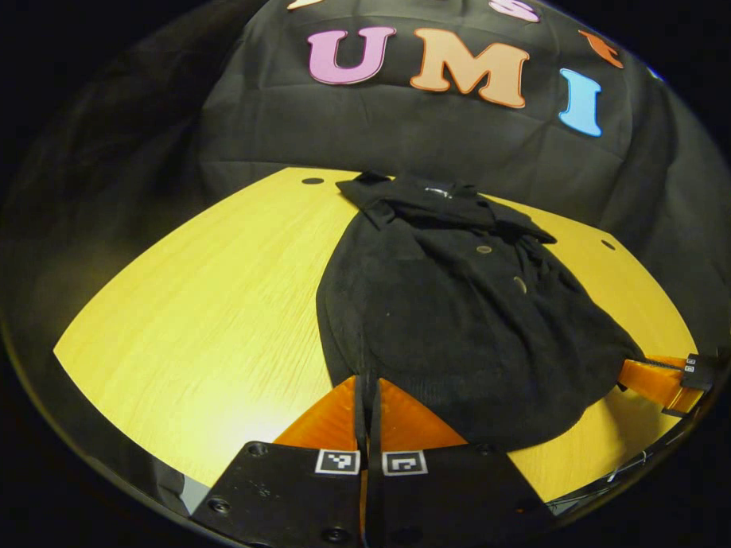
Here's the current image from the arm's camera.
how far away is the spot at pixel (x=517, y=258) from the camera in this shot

29.9 centimeters

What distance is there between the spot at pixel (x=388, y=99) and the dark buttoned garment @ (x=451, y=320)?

69.7 centimeters

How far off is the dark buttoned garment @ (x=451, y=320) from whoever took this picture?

20.8 centimeters

